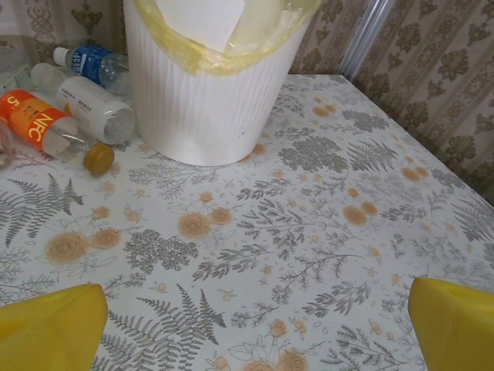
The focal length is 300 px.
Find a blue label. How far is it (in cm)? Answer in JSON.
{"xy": [88, 57], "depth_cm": 50.6}
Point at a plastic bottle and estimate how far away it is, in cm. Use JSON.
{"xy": [106, 117], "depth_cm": 41.0}
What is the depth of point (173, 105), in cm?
39.3
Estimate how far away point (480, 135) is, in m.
0.672
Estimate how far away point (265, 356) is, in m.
0.310
